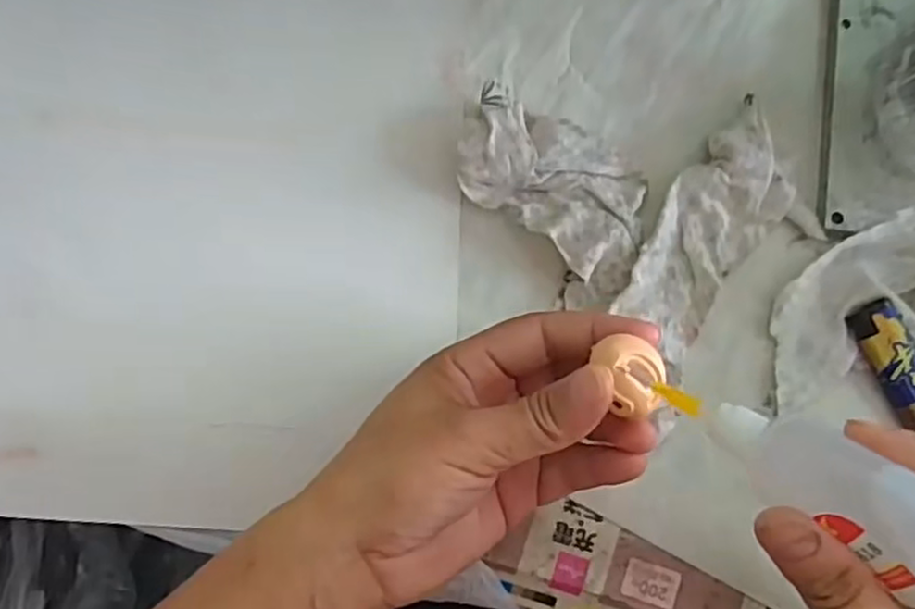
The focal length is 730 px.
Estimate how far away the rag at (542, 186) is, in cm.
32.3
